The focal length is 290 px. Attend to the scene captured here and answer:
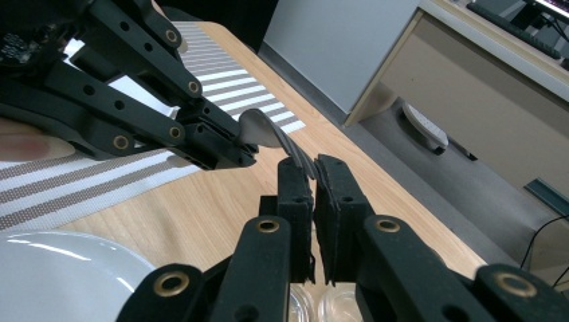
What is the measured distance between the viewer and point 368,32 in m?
1.382

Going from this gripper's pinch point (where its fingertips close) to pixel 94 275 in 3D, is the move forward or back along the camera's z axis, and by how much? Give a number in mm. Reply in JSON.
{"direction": "forward", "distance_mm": 89}

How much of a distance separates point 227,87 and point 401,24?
114.4cm

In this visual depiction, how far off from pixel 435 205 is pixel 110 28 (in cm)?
161.7

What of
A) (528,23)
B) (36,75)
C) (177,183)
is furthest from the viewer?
(528,23)

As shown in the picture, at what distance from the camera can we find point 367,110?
5.564 ft

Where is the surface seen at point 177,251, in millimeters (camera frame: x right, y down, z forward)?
(-90, 77, 247)

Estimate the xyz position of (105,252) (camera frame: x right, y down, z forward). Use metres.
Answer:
(-0.127, 0.066, 0.206)

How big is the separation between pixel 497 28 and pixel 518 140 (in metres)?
0.476

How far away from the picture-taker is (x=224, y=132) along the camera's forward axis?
0.146 metres

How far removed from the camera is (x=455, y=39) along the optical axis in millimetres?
1183

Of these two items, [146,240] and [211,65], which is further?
[211,65]

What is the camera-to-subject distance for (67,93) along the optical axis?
9.2cm

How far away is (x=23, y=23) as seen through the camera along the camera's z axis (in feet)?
0.265

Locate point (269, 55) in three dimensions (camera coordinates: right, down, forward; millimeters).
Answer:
(-90, -651, 1802)

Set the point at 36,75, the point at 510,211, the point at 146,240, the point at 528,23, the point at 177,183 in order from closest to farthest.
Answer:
1. the point at 36,75
2. the point at 146,240
3. the point at 177,183
4. the point at 528,23
5. the point at 510,211

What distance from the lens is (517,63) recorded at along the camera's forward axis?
1056 mm

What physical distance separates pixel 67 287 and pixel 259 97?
0.334 meters

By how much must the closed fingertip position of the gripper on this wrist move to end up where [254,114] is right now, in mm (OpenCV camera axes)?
(-22, -27, 18)

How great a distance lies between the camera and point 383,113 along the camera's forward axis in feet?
6.365

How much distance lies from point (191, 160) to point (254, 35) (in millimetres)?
1540

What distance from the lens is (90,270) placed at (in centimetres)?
20.2

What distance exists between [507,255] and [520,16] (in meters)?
1.158

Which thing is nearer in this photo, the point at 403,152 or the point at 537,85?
the point at 537,85

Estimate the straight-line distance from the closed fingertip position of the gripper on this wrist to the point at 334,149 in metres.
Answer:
0.329

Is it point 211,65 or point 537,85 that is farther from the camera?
point 537,85

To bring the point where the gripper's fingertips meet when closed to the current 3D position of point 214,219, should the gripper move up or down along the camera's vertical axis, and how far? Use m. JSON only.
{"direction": "down", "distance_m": 0.050}
